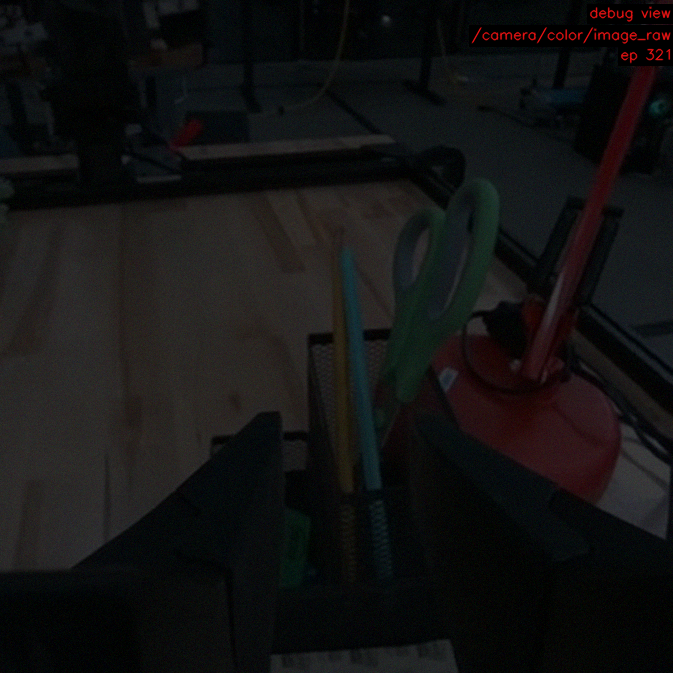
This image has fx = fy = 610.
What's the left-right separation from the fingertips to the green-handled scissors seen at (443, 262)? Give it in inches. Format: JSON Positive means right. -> {"right_in": 2.0}
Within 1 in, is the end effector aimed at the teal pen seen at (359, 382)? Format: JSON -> {"estimate": false}
